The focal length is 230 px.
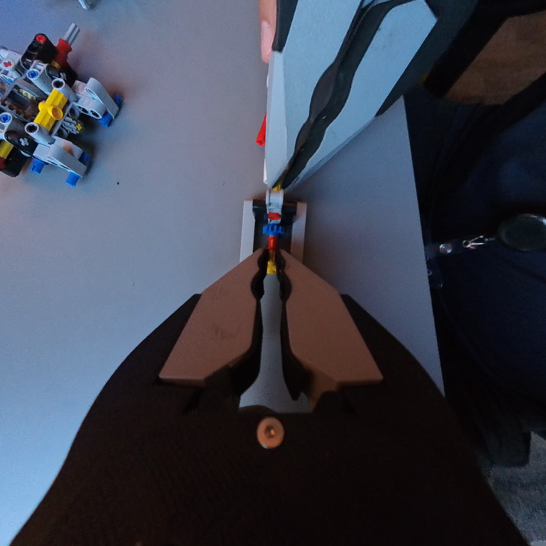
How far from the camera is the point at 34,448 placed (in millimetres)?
136

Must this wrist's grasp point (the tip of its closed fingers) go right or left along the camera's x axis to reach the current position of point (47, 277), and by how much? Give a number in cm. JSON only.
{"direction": "left", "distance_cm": 14.5}

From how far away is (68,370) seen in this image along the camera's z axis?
142mm

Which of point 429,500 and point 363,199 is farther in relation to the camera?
point 363,199

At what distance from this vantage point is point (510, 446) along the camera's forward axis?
0.777 feet

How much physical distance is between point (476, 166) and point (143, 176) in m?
0.275

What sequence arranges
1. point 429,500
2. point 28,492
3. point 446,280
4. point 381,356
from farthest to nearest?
point 446,280 → point 28,492 → point 381,356 → point 429,500

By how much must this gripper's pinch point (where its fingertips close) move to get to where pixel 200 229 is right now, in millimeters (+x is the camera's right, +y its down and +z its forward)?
(-48, -14, 1)

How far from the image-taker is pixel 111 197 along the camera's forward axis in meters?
0.154

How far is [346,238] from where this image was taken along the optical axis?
0.155 metres

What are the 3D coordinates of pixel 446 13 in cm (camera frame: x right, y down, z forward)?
(7.5, -11.2, 9.9)

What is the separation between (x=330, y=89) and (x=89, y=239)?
0.191 metres

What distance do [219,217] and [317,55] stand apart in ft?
0.317

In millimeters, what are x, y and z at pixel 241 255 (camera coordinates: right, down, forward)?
(-21, -11, 151)

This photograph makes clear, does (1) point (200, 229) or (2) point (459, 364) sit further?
(2) point (459, 364)

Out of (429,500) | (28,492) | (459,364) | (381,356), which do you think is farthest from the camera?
(459,364)

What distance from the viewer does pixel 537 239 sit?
6.28 inches

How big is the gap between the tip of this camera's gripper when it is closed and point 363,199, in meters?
0.072

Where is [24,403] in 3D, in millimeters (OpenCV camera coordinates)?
(-151, 79, 139)

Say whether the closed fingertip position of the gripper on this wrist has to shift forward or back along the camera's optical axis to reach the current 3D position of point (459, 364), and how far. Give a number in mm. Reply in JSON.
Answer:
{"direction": "forward", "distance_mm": 95}

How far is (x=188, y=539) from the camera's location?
37 millimetres

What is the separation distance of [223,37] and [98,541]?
0.253m

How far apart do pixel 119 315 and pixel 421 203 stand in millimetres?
306

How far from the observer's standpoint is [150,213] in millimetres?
154

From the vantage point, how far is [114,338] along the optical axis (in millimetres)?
145

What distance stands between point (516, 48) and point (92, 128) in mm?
1601

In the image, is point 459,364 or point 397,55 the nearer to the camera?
point 397,55
